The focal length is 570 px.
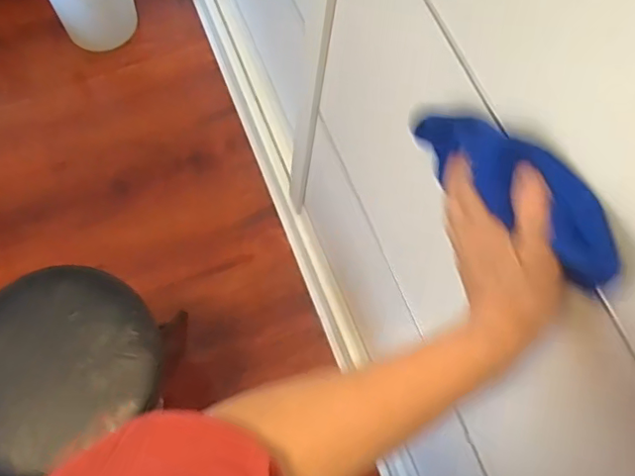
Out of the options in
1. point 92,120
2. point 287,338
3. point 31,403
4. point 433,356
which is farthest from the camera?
point 92,120

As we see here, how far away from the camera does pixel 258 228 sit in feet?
4.586

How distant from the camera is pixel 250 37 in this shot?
4.574 feet

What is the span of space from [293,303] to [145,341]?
55.1 centimetres

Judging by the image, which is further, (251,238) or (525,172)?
(251,238)

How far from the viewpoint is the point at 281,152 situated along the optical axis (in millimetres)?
1326

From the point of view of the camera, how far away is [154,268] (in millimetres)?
1428

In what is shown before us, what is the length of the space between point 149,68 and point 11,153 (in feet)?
1.422

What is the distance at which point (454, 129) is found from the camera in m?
0.444

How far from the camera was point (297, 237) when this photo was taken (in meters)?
1.312

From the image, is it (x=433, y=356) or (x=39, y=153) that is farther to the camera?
(x=39, y=153)

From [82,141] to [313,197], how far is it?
2.290 ft

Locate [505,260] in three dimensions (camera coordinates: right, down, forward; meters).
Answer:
(0.124, 0.015, 0.394)

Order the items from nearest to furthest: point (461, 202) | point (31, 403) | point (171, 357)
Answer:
point (461, 202)
point (31, 403)
point (171, 357)

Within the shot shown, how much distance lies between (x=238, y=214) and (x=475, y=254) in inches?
41.23

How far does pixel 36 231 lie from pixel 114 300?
0.754 m

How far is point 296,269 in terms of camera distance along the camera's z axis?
4.343ft

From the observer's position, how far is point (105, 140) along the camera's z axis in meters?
1.475

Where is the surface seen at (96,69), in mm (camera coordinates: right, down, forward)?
(-620, -473, 1540)

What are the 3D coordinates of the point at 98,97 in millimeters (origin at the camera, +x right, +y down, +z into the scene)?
(-602, -387, 1511)

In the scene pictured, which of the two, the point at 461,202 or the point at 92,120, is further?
the point at 92,120

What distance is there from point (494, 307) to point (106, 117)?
135.2 cm

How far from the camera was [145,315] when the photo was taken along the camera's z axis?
32.50 inches
